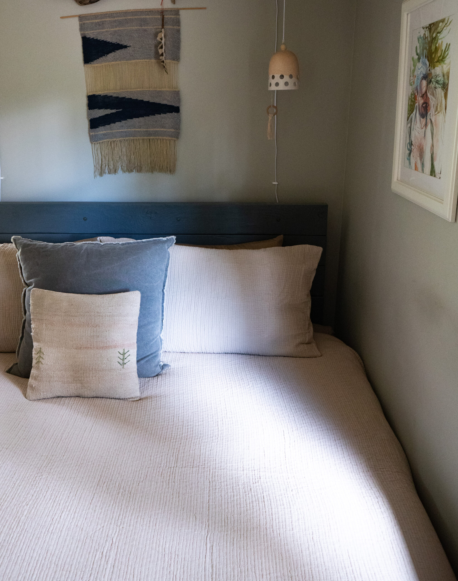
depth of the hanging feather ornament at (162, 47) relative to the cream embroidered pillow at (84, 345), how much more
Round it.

49 cm.

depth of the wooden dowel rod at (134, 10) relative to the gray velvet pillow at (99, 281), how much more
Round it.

40 cm.

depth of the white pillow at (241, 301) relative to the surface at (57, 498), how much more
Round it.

63 cm.

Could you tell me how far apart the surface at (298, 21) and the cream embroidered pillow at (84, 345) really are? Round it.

146 cm.

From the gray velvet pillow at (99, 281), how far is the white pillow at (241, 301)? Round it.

50 cm.

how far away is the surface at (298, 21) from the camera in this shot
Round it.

295 cm.

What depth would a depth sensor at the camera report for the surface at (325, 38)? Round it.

296 cm.

